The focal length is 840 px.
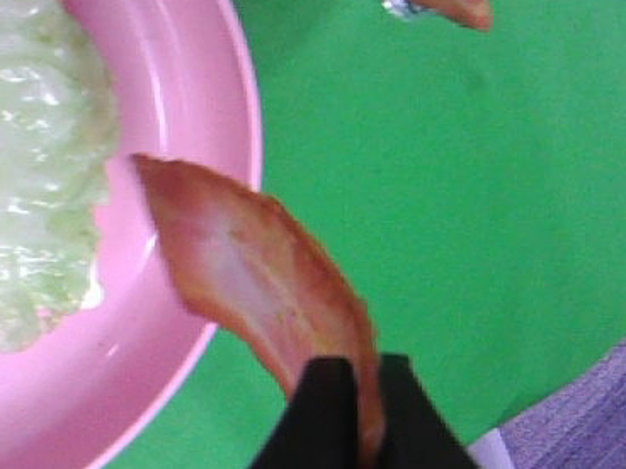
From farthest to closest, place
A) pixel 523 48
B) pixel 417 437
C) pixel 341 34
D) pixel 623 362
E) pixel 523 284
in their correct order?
pixel 623 362 → pixel 523 284 → pixel 523 48 → pixel 341 34 → pixel 417 437

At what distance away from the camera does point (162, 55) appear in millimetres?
240

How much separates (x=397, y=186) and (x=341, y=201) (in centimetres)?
2.5

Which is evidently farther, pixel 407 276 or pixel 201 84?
pixel 407 276

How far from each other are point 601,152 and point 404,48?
12.0 centimetres

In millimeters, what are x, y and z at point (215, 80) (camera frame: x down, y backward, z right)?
(-44, -239, -28)

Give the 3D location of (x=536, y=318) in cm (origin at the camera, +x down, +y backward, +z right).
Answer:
(3.7, -37.2, 10.0)

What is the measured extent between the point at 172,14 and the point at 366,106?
0.09 m

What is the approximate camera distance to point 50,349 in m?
0.25

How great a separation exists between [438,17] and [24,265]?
0.17 metres

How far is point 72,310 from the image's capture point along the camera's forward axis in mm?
234

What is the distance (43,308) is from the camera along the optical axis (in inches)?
9.08

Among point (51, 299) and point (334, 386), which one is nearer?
point (334, 386)

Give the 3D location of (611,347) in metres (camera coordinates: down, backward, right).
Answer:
(0.055, -0.406, 0.145)

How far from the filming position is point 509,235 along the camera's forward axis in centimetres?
34.9

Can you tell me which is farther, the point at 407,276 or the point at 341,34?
the point at 407,276

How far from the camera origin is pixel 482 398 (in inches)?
14.51

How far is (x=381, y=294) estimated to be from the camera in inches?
12.70

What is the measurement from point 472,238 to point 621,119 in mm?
93

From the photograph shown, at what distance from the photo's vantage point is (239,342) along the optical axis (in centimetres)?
29.4

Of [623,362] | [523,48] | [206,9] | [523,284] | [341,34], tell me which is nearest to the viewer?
[206,9]

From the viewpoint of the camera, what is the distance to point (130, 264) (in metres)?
0.25

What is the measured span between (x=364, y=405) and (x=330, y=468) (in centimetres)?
1.5
